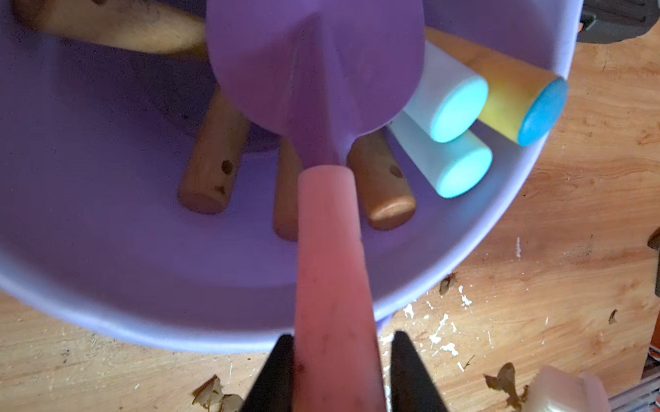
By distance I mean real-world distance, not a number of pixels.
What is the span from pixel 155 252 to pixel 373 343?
8.4 centimetres

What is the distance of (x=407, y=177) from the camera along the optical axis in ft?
0.517

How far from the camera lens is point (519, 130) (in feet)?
0.367

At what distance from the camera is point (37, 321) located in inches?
10.17

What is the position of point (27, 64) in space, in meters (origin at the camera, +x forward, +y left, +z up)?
(0.109, 0.101, 0.044)

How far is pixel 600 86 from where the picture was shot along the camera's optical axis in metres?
0.384

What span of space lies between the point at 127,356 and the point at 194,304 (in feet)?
0.755

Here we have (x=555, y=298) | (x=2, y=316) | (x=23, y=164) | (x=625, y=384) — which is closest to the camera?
(x=23, y=164)

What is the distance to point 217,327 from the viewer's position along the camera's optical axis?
0.108 m

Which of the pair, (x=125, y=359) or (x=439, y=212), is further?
(x=125, y=359)

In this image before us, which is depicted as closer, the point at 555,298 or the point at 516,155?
the point at 516,155

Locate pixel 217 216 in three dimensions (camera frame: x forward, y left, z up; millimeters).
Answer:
(153, 50, -3)

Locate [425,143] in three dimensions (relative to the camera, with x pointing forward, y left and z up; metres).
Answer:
(0.132, -0.039, 0.024)

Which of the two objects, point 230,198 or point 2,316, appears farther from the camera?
point 2,316

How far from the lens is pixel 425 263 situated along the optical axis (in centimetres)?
13.1

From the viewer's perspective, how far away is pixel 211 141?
0.152 metres

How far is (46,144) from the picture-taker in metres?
0.108

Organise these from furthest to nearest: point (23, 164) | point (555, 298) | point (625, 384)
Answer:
point (625, 384) > point (555, 298) > point (23, 164)

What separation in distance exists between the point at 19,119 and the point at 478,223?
159mm

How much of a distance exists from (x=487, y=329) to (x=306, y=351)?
437 mm

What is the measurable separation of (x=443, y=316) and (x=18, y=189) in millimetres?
400

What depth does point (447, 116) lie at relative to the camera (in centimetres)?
11.2

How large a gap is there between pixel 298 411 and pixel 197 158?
108 mm
